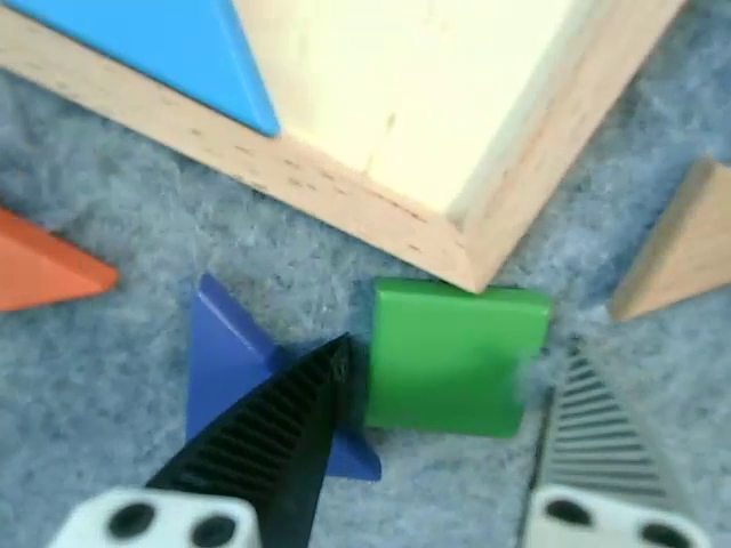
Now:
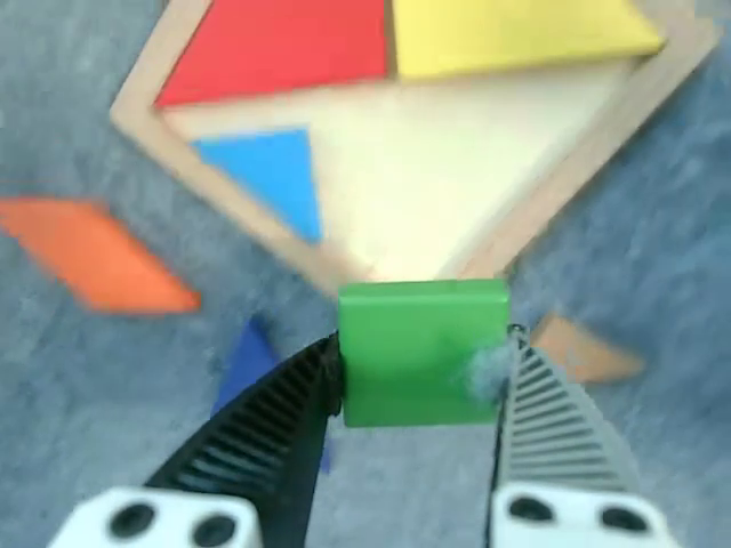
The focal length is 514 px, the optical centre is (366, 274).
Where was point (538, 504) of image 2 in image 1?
on the gripper
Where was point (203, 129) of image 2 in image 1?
out of view
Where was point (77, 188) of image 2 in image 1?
out of view
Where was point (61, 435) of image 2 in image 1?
[1, 493]
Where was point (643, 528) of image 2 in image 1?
on the gripper
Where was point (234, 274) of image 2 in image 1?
[158, 216]
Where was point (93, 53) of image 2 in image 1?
out of view
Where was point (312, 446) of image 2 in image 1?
on the gripper
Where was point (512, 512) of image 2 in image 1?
on the gripper
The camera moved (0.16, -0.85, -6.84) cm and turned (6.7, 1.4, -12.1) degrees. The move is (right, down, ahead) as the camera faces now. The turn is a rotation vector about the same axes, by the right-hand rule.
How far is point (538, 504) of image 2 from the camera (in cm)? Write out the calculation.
Same point in image 1: it moves with the camera, so can't triangulate
Depth ~ 7.4 cm
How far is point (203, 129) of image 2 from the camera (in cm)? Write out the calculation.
Same point in image 1: out of view, so can't triangulate
Depth ~ 15.7 cm
